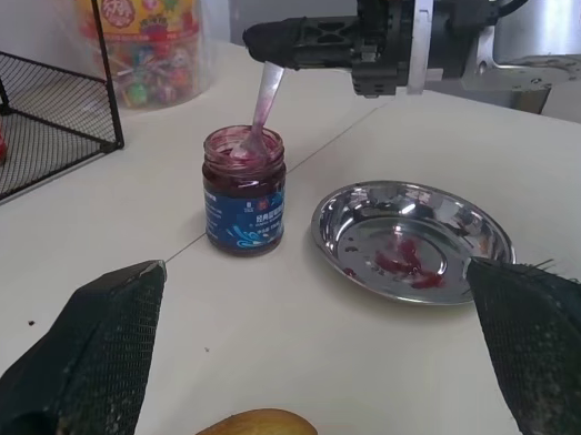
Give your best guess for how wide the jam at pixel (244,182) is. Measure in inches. 2.1 inches.
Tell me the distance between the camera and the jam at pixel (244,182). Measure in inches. 11.4 inches.
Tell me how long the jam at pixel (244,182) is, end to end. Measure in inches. 3.6 inches.
